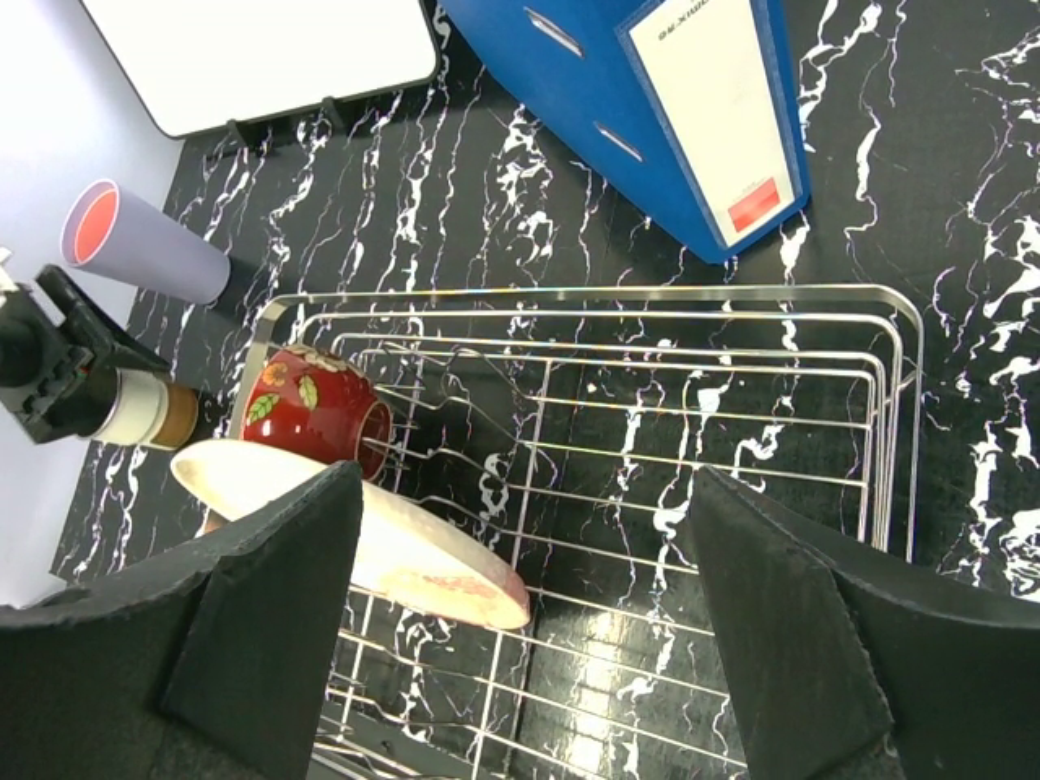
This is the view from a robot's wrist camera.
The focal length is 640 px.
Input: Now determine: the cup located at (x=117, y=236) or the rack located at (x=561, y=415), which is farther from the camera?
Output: The cup, by depth.
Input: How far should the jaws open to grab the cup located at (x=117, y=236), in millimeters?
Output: I'd say 73 millimeters.
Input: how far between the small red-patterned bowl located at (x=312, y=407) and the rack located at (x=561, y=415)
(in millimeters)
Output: approx 164 millimeters
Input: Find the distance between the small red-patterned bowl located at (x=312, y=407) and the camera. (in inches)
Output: 15.3 inches.
